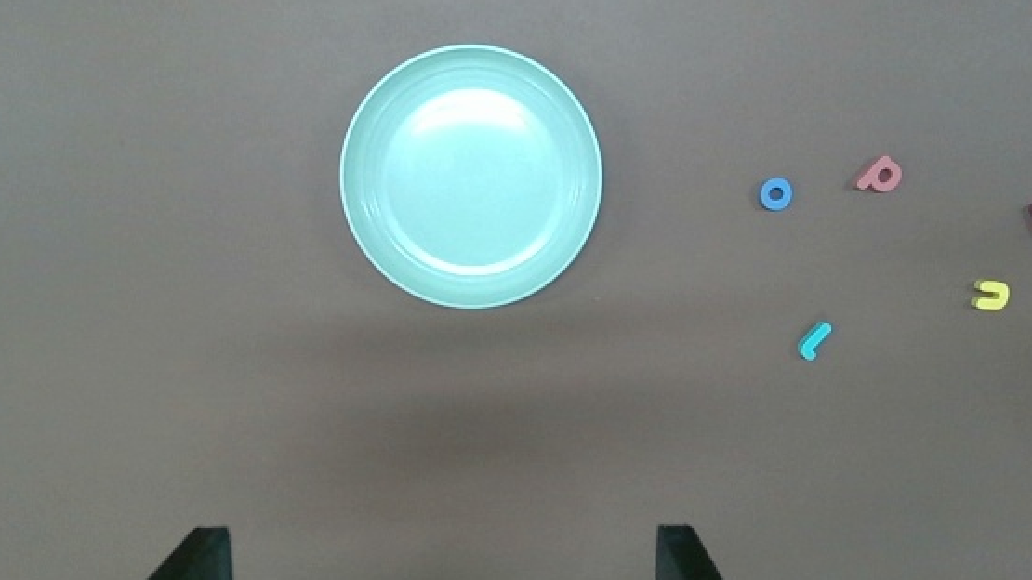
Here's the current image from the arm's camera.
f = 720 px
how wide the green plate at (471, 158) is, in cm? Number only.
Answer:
19.6
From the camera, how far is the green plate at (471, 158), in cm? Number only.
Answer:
56.0
